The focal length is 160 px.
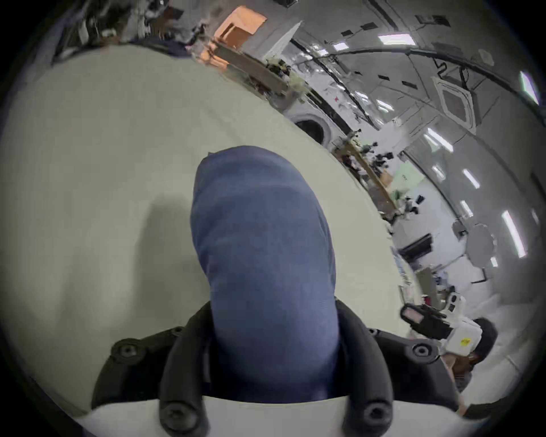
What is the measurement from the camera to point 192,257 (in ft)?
0.533

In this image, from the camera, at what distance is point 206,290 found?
0.499 feet

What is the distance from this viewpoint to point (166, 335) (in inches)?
2.28

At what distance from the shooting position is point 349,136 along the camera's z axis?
1300mm

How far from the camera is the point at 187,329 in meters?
0.062

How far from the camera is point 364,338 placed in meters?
0.054
